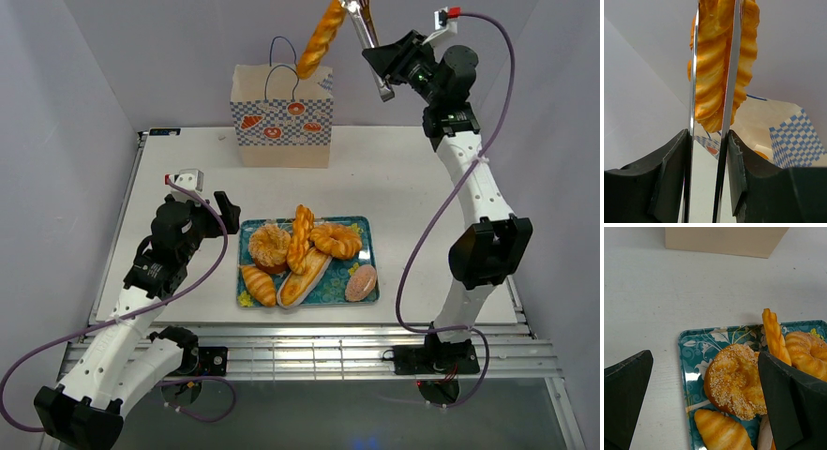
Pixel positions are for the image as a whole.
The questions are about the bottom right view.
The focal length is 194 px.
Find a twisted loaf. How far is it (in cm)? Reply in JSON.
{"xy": [773, 337], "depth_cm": 35.2}
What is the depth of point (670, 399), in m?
0.347
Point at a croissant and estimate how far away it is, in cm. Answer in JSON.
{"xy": [721, 433], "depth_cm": 30.3}
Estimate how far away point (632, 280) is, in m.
0.409
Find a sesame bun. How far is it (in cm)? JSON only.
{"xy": [739, 381], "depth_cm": 31.8}
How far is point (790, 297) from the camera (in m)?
0.502
